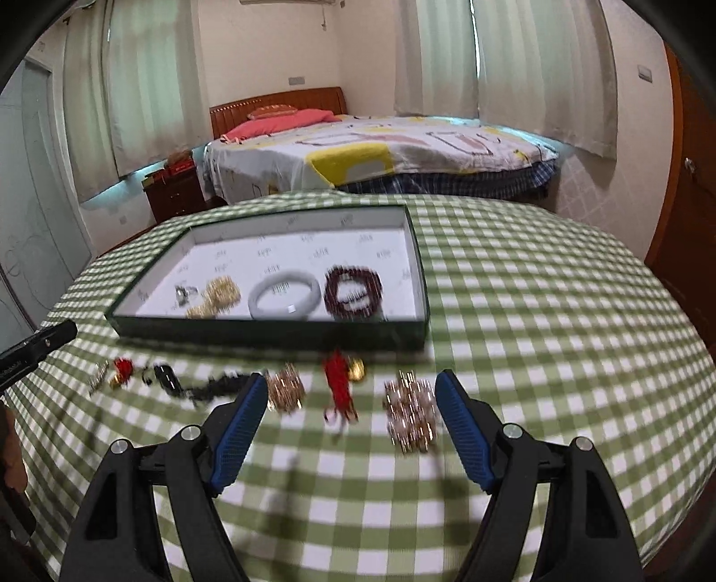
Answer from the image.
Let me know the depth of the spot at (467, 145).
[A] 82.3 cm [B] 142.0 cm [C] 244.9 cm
[A]
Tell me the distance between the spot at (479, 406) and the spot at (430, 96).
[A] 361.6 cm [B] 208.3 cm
[B]
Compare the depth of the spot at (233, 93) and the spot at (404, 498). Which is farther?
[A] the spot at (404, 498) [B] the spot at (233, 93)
[B]
